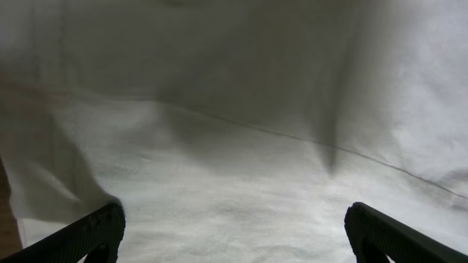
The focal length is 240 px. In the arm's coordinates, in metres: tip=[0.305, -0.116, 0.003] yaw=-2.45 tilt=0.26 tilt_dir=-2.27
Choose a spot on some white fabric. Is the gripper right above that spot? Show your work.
White fabric: pixel (241, 114)
Spot straight below the gripper: (226, 195)
Error right in the image ≈ 0.006 m
Error up in the image ≈ 0.038 m
Image right, in the arm's axes = (cos(yaw), sin(yaw)) = (cos(-2.45), sin(-2.45)) = (-0.770, -0.638)
Image up, in the arm's axes = (-sin(yaw), cos(yaw)) = (0.638, -0.770)
Move = error right * image right + error up * image up = 0.006 * (-0.770, -0.638) + 0.038 * (0.638, -0.770) = (0.020, -0.033) m
New position = tip + move = (0.305, -0.116) + (0.020, -0.033) = (0.325, -0.149) m
Length of the move = sqrt(0.020^2 + (-0.033)^2) = 0.039 m
Lined up (within 0.02 m)? 0.039 >= 0.02, so no
